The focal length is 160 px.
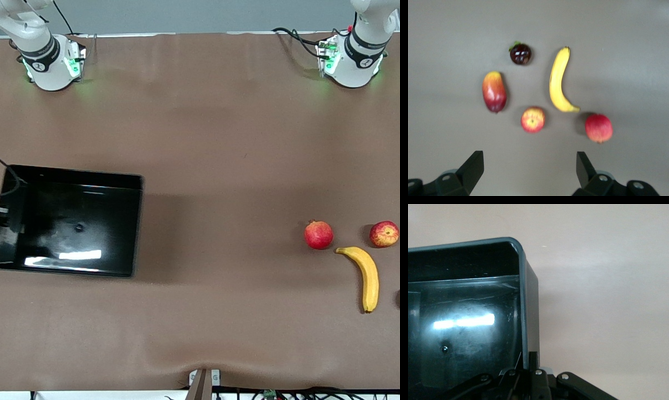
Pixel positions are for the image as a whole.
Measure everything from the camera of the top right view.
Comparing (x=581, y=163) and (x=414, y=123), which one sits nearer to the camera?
(x=581, y=163)

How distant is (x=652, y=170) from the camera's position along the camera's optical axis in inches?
20.01

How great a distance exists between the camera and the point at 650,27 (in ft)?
1.437

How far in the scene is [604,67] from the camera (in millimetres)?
464

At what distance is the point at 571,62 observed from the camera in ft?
1.536

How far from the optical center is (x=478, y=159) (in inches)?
5.47

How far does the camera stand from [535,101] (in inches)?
19.53

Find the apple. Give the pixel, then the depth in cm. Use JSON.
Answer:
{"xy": [532, 119], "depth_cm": 44.0}

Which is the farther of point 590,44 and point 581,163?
point 590,44

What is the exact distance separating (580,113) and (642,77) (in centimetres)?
21.0

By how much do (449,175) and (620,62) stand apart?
487mm

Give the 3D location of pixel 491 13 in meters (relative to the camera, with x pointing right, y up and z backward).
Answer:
(-0.140, 0.253, -0.459)

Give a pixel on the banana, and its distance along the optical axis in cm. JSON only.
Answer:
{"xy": [558, 81], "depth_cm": 44.4}

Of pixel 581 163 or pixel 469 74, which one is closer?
pixel 581 163

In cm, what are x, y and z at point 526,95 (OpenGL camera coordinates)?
(-4.2, 1.4, -49.5)

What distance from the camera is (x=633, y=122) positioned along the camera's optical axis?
0.486 m

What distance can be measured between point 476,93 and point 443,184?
0.436 m

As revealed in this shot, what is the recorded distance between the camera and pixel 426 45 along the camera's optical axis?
487 mm

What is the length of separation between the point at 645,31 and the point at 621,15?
3.20 inches
